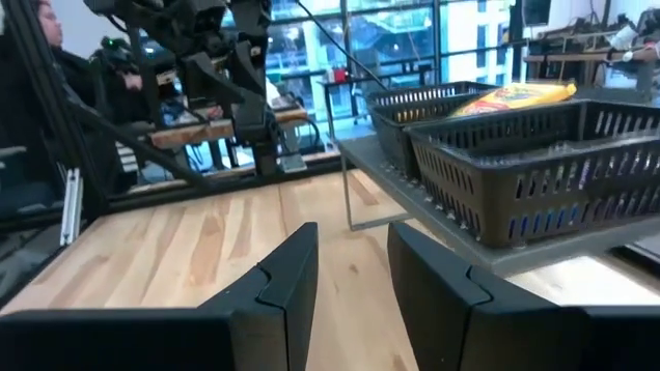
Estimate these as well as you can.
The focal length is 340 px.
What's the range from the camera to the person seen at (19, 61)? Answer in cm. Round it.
Maybe 57 cm.

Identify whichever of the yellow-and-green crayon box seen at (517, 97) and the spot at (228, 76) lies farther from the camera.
That would be the spot at (228, 76).

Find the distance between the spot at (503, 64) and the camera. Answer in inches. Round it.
It's about 161 in away.

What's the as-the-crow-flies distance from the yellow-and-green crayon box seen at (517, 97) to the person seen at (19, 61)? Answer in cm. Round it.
It comes to 76 cm.

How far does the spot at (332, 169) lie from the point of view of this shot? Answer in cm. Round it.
76 cm from the camera.

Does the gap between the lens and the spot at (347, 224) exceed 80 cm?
No.

